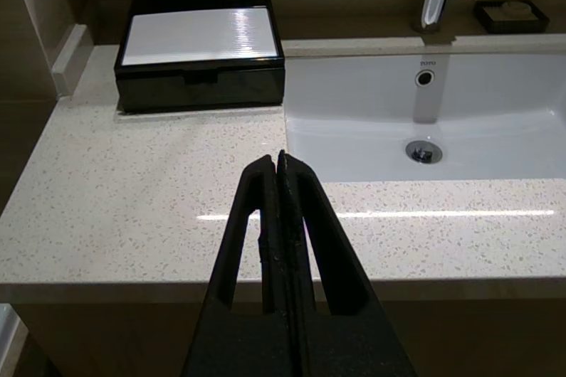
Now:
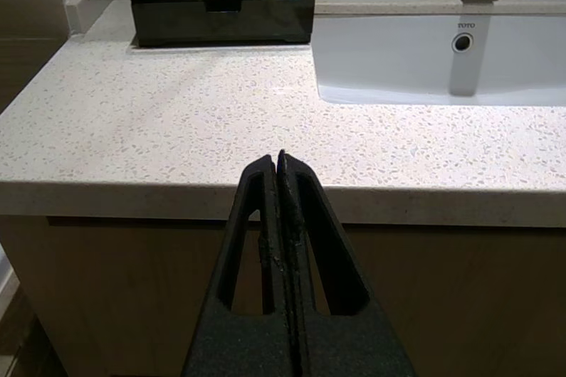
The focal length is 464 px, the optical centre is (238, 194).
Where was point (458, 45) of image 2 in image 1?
[421, 80]
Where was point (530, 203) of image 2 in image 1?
[463, 284]
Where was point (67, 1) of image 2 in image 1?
[53, 69]
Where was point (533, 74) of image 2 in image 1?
[489, 103]
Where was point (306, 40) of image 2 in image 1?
[279, 101]
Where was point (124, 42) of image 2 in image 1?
[110, 106]
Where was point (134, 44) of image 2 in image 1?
[119, 109]
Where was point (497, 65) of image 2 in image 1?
[456, 96]
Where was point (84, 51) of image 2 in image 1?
[74, 119]
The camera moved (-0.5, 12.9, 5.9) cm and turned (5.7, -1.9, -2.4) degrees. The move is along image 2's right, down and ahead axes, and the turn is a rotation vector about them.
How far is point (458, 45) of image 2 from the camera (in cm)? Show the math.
In image 1: (421, 80)
Lens distortion: small
With the camera's turn undone = (421, 80) rotated by (-5.7, 1.9, 2.4) degrees = (439, 135)
Shift in y = 135 - 45 = 90 px
Pixels from centre = 135 - 194 = -59 px
Depth = (focal length * move down - pixels from centre * move ahead) / shift = (464 * 12.9 - (-59) * 5.9) / 90 = (5985.6 - (-348.1)) / 90 = 6333.7 / 90 = 70.4 cm
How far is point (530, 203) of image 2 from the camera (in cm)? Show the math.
In image 1: (463, 284)
Lens distortion: small
With the camera's turn undone = (463, 284) rotated by (-5.7, 1.9, 2.4) degrees = (483, 345)
Shift in y = 345 - 203 = 142 px
Pixels from centre = 345 - 194 = 151 px
Depth = (focal length * move down - pixels from centre * move ahead) / shift = (464 * 12.9 - 151 * 5.9) / 142 = (5985.6 - 890.9) / 142 = 5094.7 / 142 = 35.9 cm
